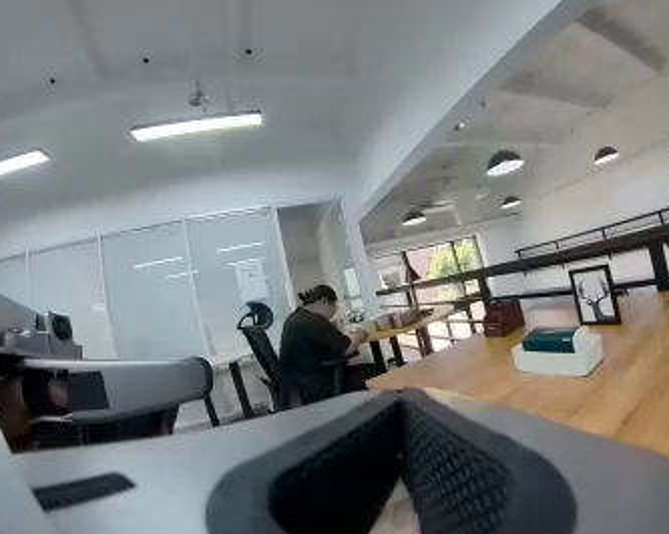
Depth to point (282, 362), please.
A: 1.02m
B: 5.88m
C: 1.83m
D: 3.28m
C
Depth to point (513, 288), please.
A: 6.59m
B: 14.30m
A
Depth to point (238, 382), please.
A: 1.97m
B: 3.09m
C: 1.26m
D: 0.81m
B
